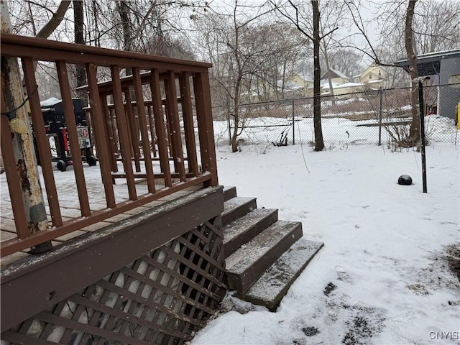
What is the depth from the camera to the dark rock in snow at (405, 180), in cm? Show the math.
Edge pixels: (397, 180), (412, 180)
Actual span across the view ≈ 24.5 cm
Apparent span = 412 - 397 = 15 px
Focal length ≈ 320 px
Depth = focal length · actual span / apparent span = 320 · 24.5 / 15 = 522.7 cm
